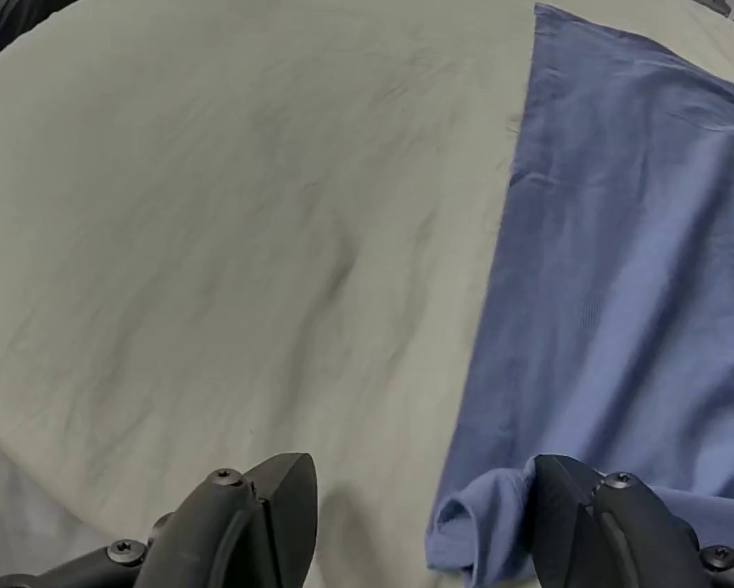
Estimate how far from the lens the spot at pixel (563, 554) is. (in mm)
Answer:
77 millimeters
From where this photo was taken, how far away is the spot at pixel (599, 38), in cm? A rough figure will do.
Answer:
29 centimeters
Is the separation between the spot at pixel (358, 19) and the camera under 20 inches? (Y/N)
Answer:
Y
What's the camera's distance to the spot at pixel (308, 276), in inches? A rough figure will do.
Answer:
7 inches
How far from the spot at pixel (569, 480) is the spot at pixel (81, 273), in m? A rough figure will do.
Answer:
0.22 meters
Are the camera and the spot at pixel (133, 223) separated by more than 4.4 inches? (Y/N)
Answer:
Y
